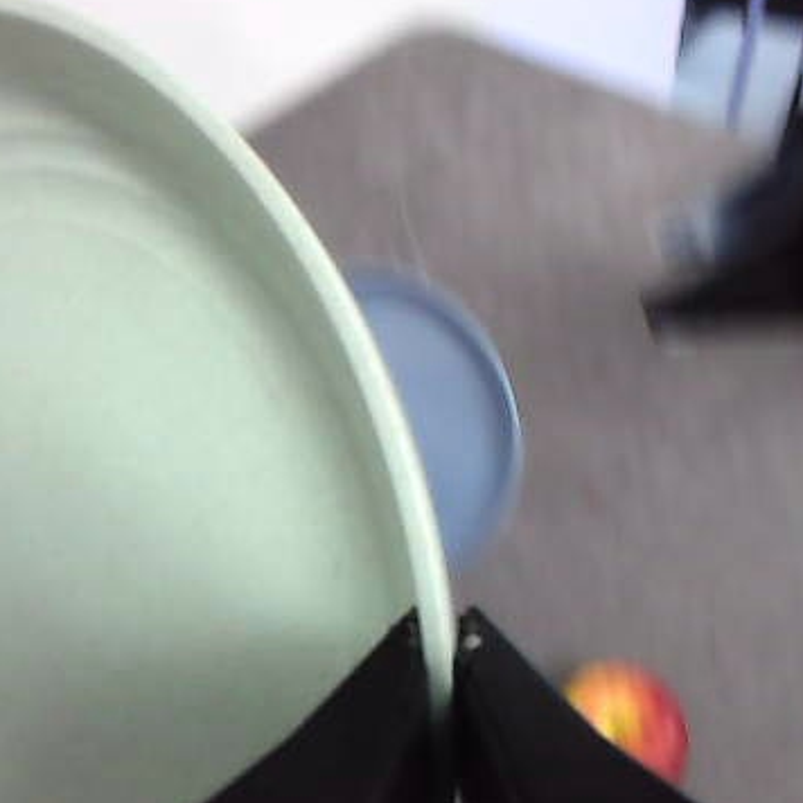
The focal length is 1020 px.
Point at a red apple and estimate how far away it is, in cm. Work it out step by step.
Location: (630, 718)
Edge pixels: (580, 667), (689, 752)
Size in the image = √((689 - 580)² + (752 - 667)²) = 138 px
Real size ≈ 7.3 cm
Distance from the camera = focal length × real size / size in the image = 1020 × 7.3 / 138 = 54.0 cm
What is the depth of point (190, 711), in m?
0.161
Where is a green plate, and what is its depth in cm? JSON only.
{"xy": [23, 413], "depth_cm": 17.1}
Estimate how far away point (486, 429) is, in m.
0.611
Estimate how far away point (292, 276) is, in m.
0.143
